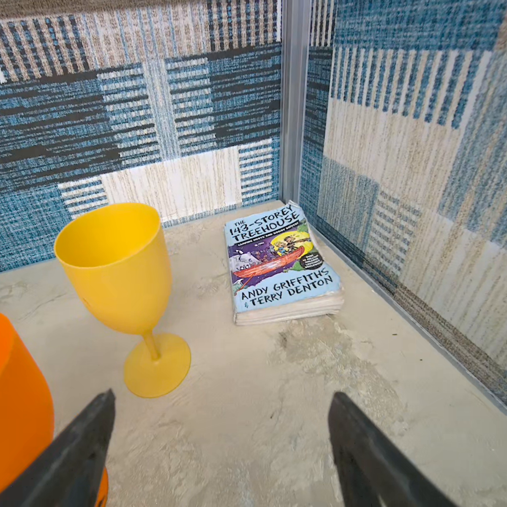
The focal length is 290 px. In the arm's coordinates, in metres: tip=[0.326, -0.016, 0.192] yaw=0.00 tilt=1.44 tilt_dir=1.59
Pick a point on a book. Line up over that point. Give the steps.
Book: at (286, 286)
Spot straight below the gripper: below the image
Offset right in the image ≈ 0.061 m
Offset up in the image ≈ 0.219 m
Image right, in the arm's axes = (cos(yaw), sin(yaw)) = (cos(0.00), sin(0.00)) = (1.000, 0.000)
Image up, in the arm's axes = (-sin(yaw), cos(yaw)) = (0.000, 1.000)
Move = offset right × image right + offset up × image up = 0.061 × (1.000, 0.000) + 0.219 × (0.000, 1.000) = (0.061, 0.219) m
New position = tip + move = (0.326, -0.016) + (0.061, 0.219) = (0.387, 0.203) m
Distance to move = √(0.061² + 0.219²) = 0.227 m
Lined up before the move (within 0.02 m)? 0.227 ≥ 0.02, so no
